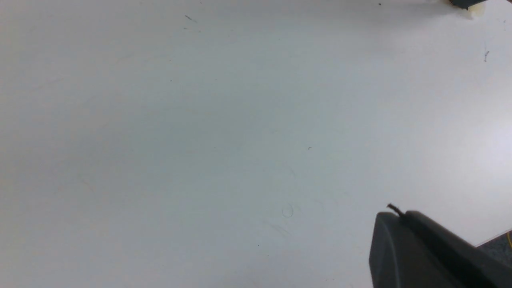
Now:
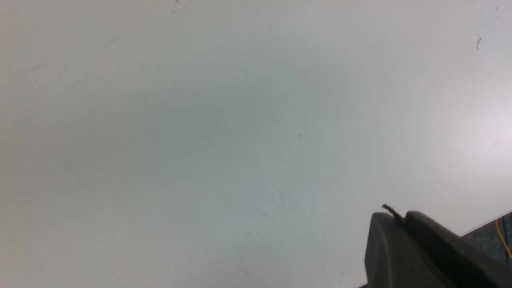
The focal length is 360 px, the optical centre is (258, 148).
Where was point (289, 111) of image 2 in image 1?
[297, 124]
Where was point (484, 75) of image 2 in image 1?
[492, 88]
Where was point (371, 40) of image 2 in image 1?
[378, 54]
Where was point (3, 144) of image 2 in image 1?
[21, 156]
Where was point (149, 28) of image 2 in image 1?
[162, 43]
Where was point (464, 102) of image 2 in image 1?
[472, 114]
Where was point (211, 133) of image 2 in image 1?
[221, 145]
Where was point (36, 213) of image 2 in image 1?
[51, 223]
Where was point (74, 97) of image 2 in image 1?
[89, 111]
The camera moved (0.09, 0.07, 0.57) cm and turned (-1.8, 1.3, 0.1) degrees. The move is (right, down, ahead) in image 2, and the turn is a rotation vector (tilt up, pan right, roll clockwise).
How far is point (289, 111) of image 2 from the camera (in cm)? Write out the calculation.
Same point in image 1: (297, 124)
Lens distortion: small
With the camera's turn undone = (297, 124) rotated by (1.8, -1.3, -0.1) degrees = (289, 113)
Parallax in y = 113 - 111 = 2 px, too small to triangulate
Depth ≈ 34.6 cm
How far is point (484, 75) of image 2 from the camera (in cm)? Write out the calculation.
Same point in image 1: (492, 88)
Lens distortion: small
With the camera's turn undone = (492, 88) rotated by (1.8, -1.3, -0.1) degrees = (482, 77)
Parallax in x = 482 - 484 = -2 px, too small to triangulate
Depth ≈ 40.7 cm
